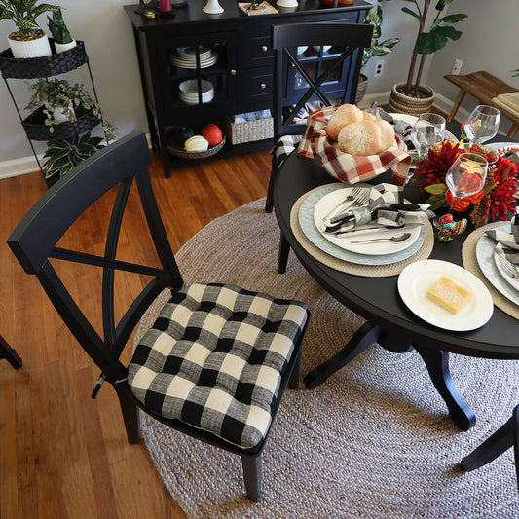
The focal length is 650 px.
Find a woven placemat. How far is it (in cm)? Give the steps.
Position in the image: (355, 266)
Endpoints: (295, 237), (426, 258)
Span in the image = √((426 - 295)² + (258 - 237)²) = 133 px
True span ≈ 32.5 cm
Distance = focal length · true span / span in the image = 650 · 32.5 / 133 = 158.8 cm
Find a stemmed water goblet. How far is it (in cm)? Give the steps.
Position in the image: (464, 178)
Endpoints: (437, 227), (478, 155)
Span in the image = √((478 - 437)² + (227 - 155)²) = 83 px
True span ≈ 20.4 cm
Distance = focal length · true span / span in the image = 650 · 20.4 / 83 = 159.8 cm
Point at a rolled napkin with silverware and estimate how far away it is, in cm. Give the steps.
Position in the image: (380, 211)
Endpoints: (325, 224), (427, 203)
Span in the image = √((427 - 325)² + (224 - 203)²) = 104 px
True span ≈ 26.6 cm
Distance = focal length · true span / span in the image = 650 · 26.6 / 104 = 166.2 cm
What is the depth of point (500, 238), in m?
1.60
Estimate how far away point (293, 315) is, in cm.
172.9
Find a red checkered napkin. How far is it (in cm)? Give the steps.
Position in the image: (348, 161)
Endpoints: (303, 136), (406, 174)
Span in the image = √((406 - 303)² + (174 - 136)²) = 110 px
True span ≈ 29.8 cm
Distance = focal length · true span / span in the image = 650 · 29.8 / 110 = 176.1 cm
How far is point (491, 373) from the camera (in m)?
2.13
